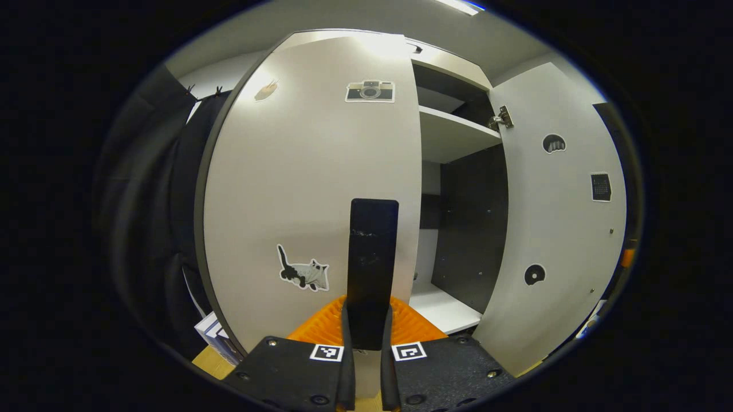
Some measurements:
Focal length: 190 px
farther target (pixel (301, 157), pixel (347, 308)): pixel (301, 157)
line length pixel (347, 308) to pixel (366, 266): 4 centimetres
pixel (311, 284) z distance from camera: 15 centimetres
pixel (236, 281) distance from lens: 14 centimetres
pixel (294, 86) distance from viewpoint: 15 centimetres
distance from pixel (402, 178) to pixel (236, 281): 20 centimetres
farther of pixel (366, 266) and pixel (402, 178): pixel (402, 178)
